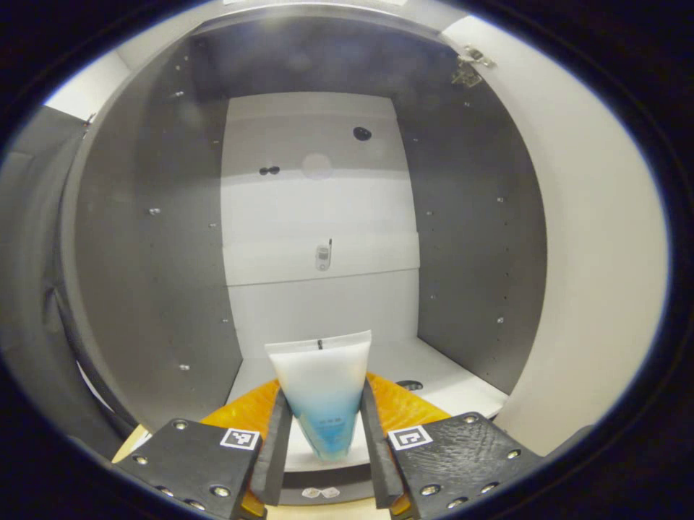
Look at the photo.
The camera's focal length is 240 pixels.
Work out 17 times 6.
17 times 6 is 102.
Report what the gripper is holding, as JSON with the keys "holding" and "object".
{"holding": true, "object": "white and blue squeeze tube"}
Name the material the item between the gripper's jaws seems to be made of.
Soft plastic
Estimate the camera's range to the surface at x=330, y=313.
42.3 cm.
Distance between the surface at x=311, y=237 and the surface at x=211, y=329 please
24.5 cm.
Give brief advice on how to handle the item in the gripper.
Grip gently; avoid squeezing hard
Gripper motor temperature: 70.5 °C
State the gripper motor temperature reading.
70.5 °C
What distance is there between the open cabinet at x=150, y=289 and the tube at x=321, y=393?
16.1 cm.
